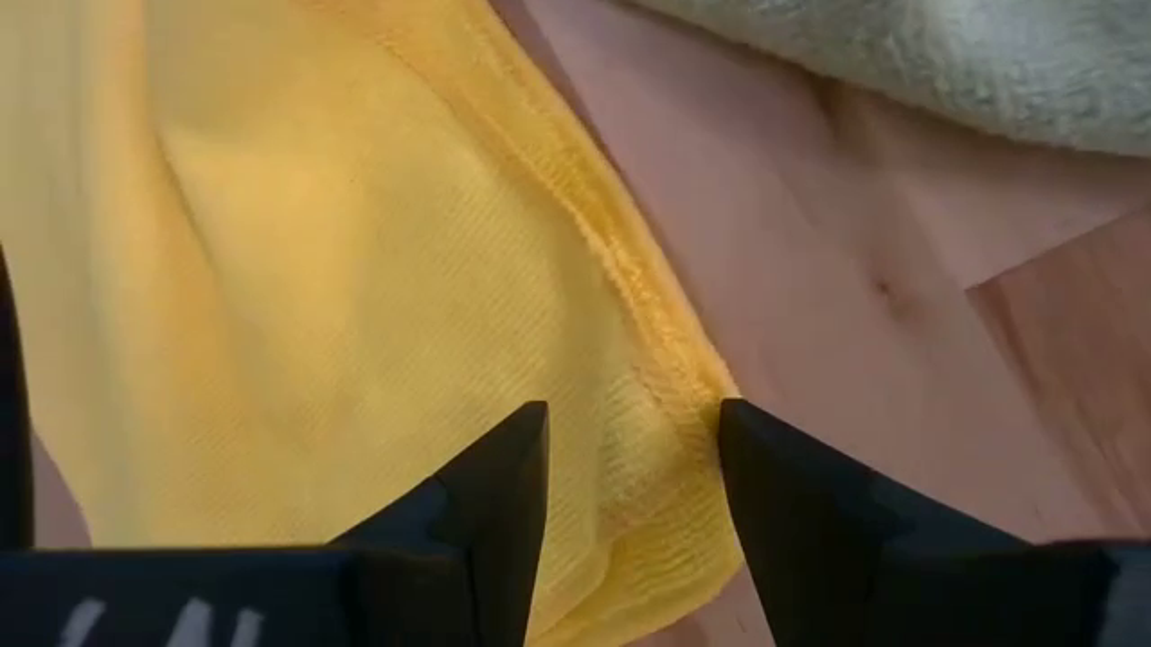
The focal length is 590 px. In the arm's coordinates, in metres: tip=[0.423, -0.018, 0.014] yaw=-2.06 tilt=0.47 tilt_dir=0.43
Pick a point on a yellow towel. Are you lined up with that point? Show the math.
Yellow towel: pixel (333, 254)
Going straight down, the gripper lands at: (652, 415)
Gap right in the image ≈ -0.081 m
Gap up in the image ≈ 0.033 m
Image right, in the arm's axes = (cos(yaw), sin(yaw)) = (cos(-2.06), sin(-2.06)) = (-0.470, -0.883)
Image up, in the arm's axes = (-sin(yaw), cos(yaw)) = (0.883, -0.470)
Move = gap right * image right + gap up * image up = -0.081 * (-0.470, -0.883) + 0.033 * (0.883, -0.470) = (0.067, 0.056) m
New position = tip + move = (0.423, -0.018) + (0.067, 0.056) = (0.490, 0.038) m
Length of the move = sqrt(0.067^2 + 0.056^2) = 0.087 m
Lined up (within 0.02 m)? 0.087 >= 0.02, so no
